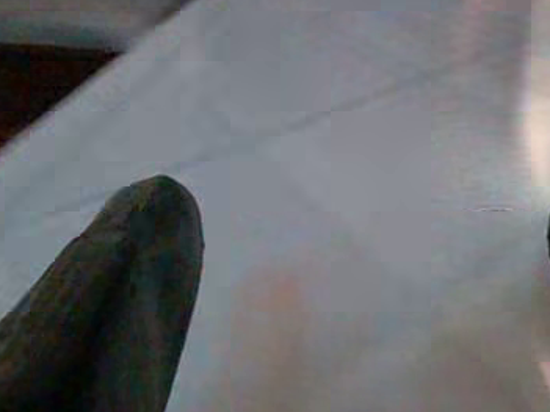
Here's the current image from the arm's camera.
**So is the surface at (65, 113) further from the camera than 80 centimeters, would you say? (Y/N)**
N

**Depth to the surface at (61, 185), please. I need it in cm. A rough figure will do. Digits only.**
26

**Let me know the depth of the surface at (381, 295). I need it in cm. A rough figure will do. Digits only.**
18

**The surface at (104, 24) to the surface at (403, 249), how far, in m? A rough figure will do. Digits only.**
0.32

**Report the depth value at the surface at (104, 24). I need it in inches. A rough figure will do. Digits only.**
17

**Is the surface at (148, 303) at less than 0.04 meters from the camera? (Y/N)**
N

